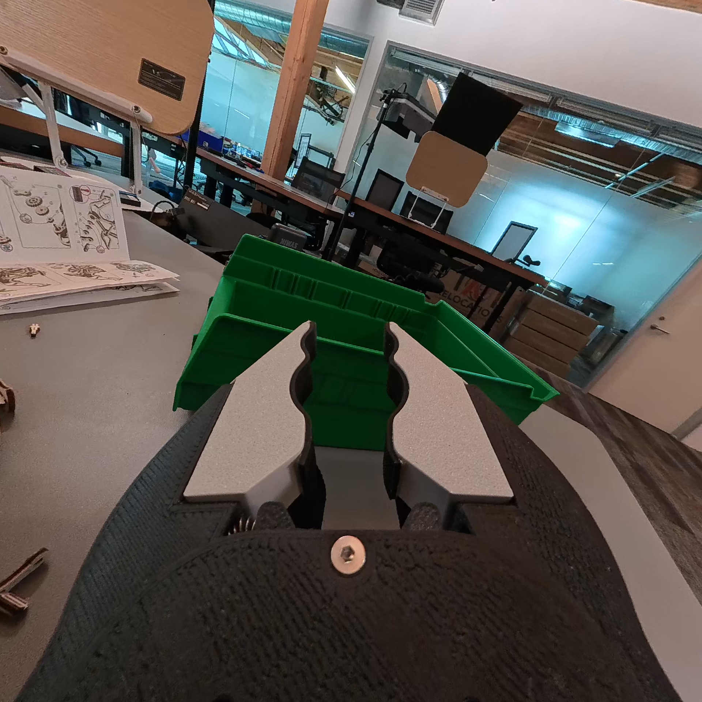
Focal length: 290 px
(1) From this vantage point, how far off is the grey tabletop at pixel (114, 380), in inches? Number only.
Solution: 8.7
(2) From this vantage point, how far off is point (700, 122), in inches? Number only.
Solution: 97.1
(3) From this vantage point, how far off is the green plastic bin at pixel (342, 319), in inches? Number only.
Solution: 15.6
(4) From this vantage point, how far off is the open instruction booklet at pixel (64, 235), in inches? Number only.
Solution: 12.7
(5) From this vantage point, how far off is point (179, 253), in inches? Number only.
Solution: 19.0
